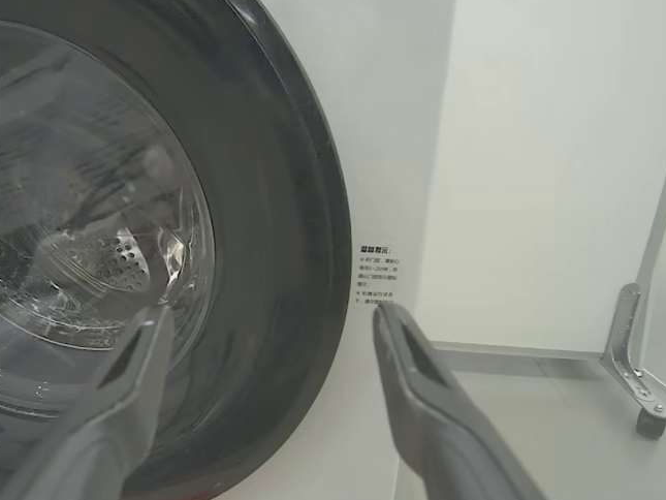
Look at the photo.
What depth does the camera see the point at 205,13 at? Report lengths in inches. 11.9
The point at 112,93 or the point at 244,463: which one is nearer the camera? point at 112,93
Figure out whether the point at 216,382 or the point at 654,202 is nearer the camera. point at 216,382
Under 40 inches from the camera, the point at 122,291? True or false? true
